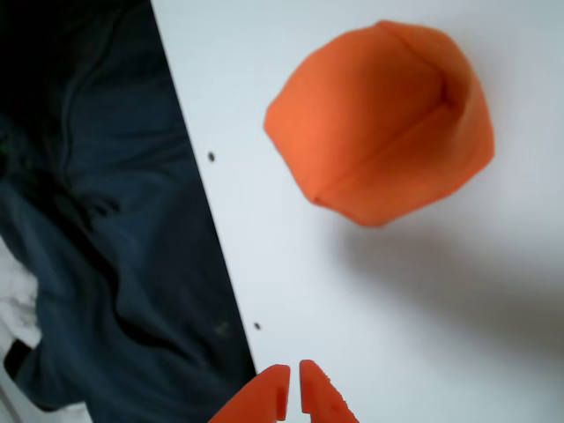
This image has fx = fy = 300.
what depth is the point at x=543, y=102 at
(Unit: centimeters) 13.3 centimeters.
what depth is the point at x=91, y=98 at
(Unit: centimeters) 34.8 centimeters.
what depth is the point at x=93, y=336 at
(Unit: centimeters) 49.6 centimeters.
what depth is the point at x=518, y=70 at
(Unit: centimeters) 13.4 centimeters.
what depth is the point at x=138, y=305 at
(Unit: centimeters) 45.3 centimeters.
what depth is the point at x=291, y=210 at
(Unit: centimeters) 23.7 centimeters.
